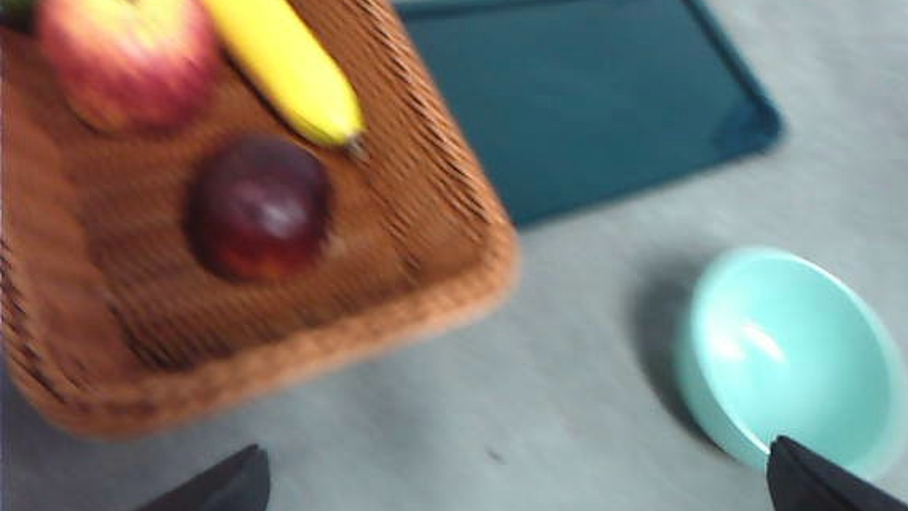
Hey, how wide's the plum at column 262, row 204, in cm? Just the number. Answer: 5.8
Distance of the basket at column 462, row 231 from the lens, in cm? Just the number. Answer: 33.8
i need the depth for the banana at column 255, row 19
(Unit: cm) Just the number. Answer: 34.8
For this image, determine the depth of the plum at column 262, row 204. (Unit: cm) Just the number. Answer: 28.9
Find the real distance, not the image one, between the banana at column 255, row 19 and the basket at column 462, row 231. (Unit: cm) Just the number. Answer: 14.3
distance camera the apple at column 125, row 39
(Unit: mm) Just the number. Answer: 293
